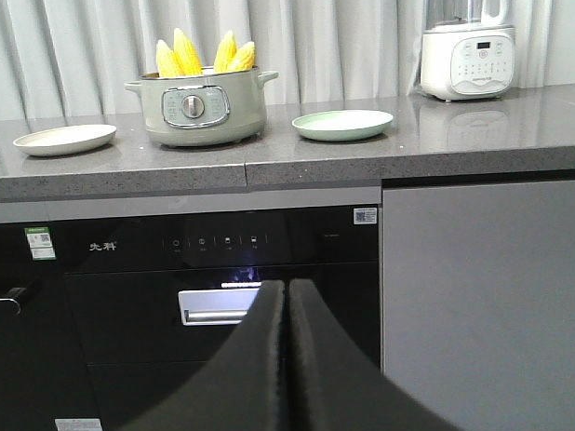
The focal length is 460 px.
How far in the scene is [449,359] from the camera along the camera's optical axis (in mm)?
899

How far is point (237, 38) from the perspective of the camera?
1279 mm

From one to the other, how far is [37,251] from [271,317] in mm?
889

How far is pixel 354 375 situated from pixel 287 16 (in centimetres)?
129.8

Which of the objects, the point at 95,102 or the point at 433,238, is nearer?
the point at 433,238

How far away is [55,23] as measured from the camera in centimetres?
129.5

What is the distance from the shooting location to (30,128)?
1224mm

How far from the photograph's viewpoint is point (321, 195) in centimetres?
78.3

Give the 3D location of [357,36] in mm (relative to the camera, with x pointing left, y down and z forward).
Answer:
(-196, -500, 1277)

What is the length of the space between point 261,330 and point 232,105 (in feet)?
2.571

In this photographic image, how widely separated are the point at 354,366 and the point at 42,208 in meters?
0.863

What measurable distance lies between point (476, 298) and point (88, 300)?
72.2 centimetres

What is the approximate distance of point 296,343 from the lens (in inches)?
3.73

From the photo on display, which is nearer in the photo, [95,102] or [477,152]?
[477,152]

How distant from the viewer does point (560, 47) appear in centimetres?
124.6

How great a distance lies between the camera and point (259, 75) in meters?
0.891

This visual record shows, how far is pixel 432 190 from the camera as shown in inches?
30.09

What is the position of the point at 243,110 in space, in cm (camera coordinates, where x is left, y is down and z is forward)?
(8.2, -19.6, 85.5)

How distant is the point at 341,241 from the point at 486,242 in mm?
245

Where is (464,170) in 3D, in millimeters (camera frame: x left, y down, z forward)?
(-283, -72, 739)

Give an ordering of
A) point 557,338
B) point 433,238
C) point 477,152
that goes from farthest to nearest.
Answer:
point 557,338 > point 433,238 > point 477,152

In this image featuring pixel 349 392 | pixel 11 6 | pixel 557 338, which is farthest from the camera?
pixel 11 6

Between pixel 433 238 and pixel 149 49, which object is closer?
pixel 433 238
